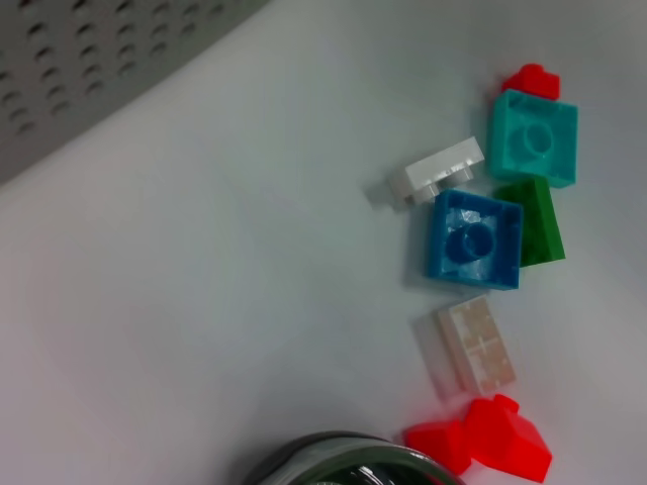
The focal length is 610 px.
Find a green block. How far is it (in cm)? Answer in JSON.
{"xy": [542, 247], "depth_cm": 22.4}
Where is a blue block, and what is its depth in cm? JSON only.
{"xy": [475, 243], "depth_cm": 22.3}
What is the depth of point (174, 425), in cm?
18.9
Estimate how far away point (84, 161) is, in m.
0.193
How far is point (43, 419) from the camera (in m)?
0.179
